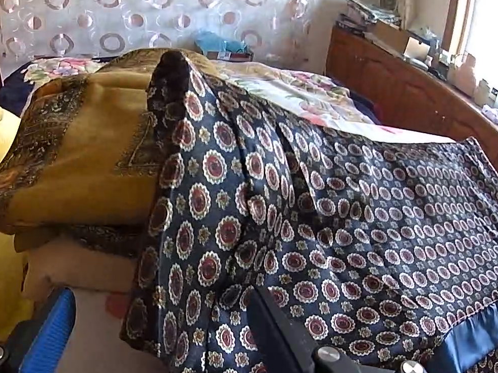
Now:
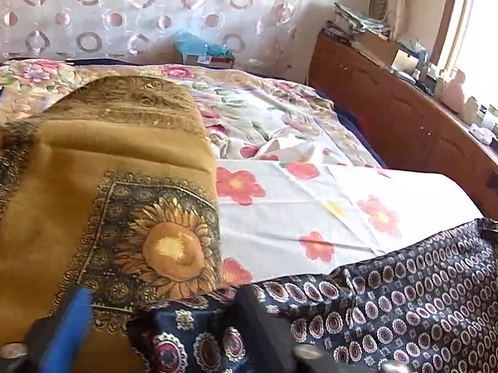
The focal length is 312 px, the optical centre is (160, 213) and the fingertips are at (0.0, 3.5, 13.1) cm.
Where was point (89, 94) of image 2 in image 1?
[126, 62]
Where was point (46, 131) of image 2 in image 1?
[98, 77]
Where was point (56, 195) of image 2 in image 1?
[108, 115]
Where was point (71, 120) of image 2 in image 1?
[116, 72]
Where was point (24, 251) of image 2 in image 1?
[83, 150]
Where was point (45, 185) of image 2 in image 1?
[99, 111]
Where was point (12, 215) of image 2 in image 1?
[73, 130]
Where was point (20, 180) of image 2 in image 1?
[78, 109]
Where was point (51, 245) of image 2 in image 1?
[106, 144]
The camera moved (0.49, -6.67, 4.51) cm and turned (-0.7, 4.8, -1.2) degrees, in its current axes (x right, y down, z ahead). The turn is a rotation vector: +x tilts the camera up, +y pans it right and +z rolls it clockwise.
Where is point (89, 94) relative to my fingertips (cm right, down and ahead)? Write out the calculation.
Match in image 1: (126, 62)
Lens distortion: too large to triangulate
Depth ≈ 28.4 cm
Right of the camera ≈ -6.9 cm
Down from the camera ≈ -11.8 cm
From the fingertips = (right, down, depth) − fingertips = (-6.9, -11.8, 28.4) − (0.0, 3.5, 13.1) = (-6.9, -15.3, 15.3) cm
Between the fingers? no
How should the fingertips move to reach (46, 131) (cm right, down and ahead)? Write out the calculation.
Match in image 1: (98, 77)
Lens distortion: too large to triangulate
Depth ≈ 19.8 cm
Right of the camera ≈ -7.8 cm
Down from the camera ≈ -5.6 cm
From the fingertips = (right, down, depth) − fingertips = (-7.8, -5.6, 19.8) − (0.0, 3.5, 13.1) = (-7.8, -9.1, 6.7) cm
Between the fingers? no
